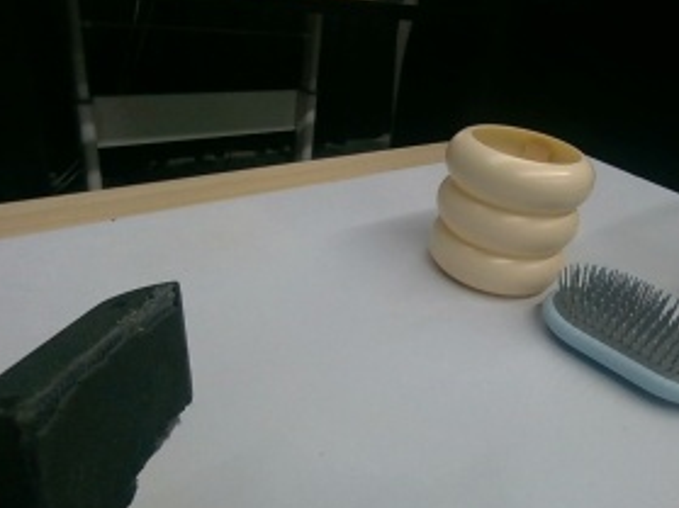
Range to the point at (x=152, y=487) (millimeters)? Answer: 220 millimeters.
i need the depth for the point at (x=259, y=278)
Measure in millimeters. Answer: 357 millimeters.
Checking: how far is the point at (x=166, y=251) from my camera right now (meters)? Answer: 0.372 meters.
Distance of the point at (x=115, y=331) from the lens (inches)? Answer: 2.8 inches.
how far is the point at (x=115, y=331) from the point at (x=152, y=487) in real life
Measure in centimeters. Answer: 17.7 centimeters.
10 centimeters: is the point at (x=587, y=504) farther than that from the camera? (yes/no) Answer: Yes.
